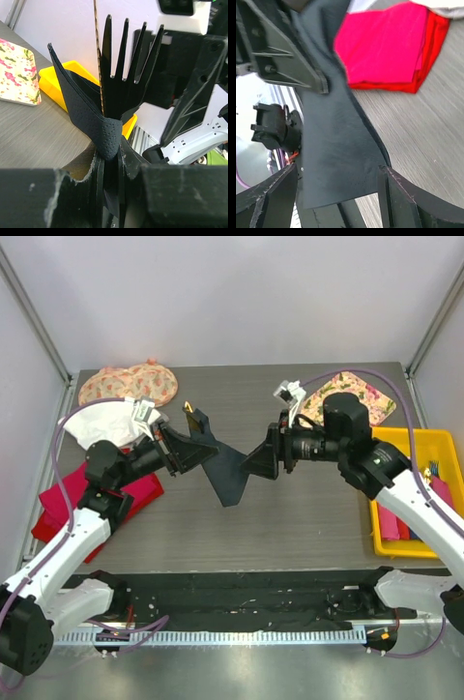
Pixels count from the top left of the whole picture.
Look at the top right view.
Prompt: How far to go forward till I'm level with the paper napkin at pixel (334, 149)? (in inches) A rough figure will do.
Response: 1 in

